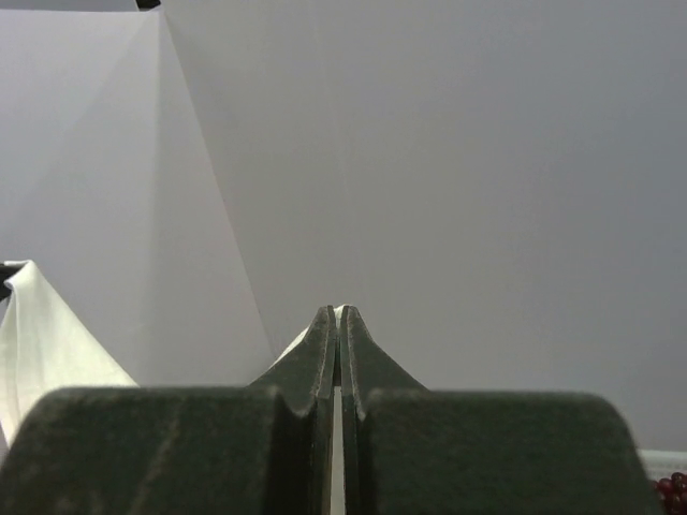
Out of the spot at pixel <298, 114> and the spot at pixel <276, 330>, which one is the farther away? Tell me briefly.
The spot at pixel <276, 330>.
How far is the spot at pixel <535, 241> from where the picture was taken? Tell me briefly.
Estimated at 67.9 cm.
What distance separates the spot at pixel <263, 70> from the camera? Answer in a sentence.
It's about 82.9 cm away.
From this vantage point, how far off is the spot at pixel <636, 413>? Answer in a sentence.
I'd estimate 70.2 cm.
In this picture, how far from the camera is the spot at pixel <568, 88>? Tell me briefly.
About 55.9 cm.
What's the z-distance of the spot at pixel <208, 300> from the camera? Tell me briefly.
About 107.0 cm from the camera.
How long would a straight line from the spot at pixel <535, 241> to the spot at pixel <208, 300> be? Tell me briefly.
Roughly 77.2 cm in a straight line.
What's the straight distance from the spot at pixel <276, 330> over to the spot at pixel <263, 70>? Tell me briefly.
Roughly 68.7 cm in a straight line.
